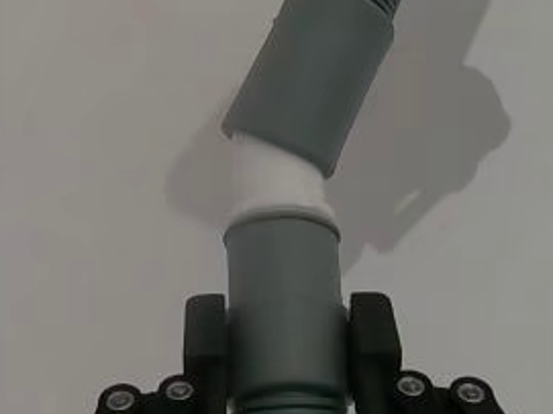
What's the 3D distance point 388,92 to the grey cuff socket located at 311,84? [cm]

roughly 15.1 cm

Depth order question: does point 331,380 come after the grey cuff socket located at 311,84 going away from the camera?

no

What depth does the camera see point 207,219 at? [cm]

roughly 31.4 cm

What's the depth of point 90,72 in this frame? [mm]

roughly 365 mm

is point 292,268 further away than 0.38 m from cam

no

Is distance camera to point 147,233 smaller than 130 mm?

no

